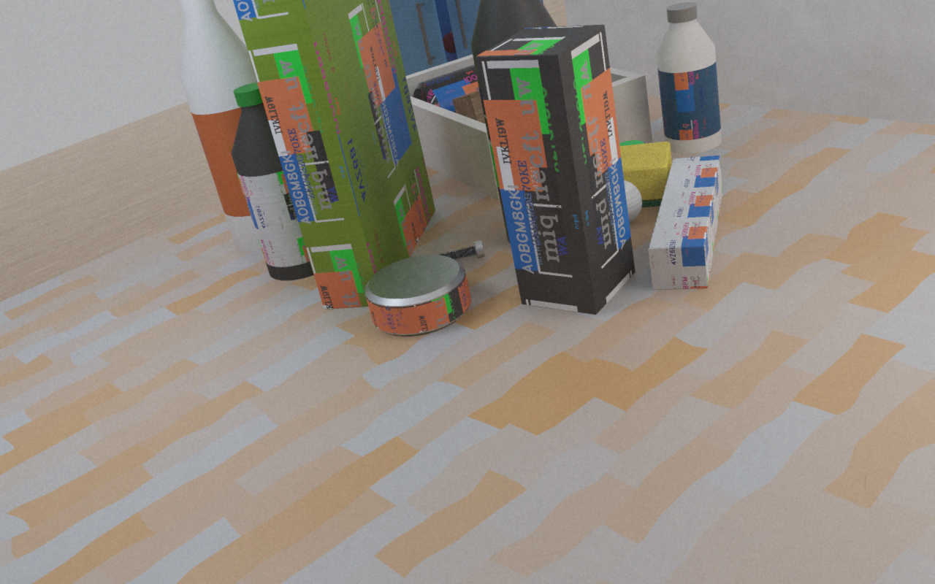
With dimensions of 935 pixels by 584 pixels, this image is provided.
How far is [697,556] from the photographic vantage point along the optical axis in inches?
20.16

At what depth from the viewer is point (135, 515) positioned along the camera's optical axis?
63.9 cm

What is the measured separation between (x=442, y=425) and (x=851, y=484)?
0.863ft

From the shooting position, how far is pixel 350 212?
2.631 ft

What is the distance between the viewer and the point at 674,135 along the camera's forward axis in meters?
1.02

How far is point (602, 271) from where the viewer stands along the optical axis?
2.479 ft

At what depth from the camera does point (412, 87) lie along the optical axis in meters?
1.23

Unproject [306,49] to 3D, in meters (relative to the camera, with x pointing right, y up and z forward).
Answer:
(-0.123, 0.186, 0.740)

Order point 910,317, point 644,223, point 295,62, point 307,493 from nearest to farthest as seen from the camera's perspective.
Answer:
point 307,493, point 910,317, point 295,62, point 644,223

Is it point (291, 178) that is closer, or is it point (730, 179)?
point (291, 178)

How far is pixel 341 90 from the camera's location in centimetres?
78.4

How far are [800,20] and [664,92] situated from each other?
1.071 feet

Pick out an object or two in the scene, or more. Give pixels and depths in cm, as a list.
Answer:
- can (418, 295): 76.8 cm
- bolt (467, 251): 88.4 cm

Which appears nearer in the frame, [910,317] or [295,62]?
[910,317]

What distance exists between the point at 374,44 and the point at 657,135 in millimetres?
371

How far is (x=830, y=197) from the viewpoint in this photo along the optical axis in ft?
2.83

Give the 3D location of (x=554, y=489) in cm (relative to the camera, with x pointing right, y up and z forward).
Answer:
(5.3, -11.9, 58.2)

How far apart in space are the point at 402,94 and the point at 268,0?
0.22 metres
